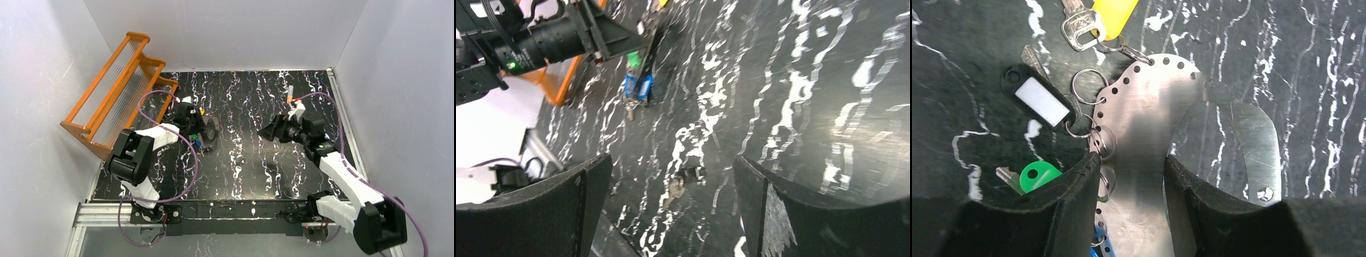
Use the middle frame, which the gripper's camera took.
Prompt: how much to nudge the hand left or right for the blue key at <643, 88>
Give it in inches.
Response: Left 2.3 in

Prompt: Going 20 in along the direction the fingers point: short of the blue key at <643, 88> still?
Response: No

